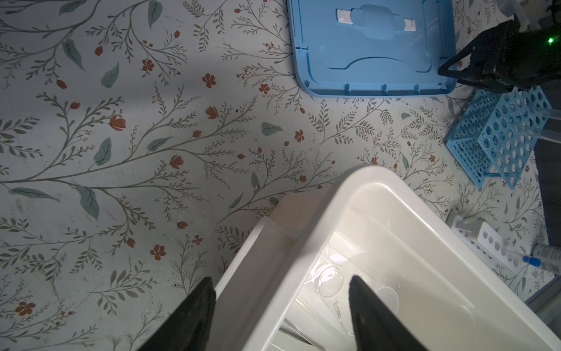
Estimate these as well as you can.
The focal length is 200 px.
If a pan meant to centre the light-blue lid went the wrong way, which edge of the view would the light-blue lid drift toward, left or right?
right

If this image were projected onto a see-through screen, is the white bin at (394, 232) on the left or right for viewers on the projector's side?
right

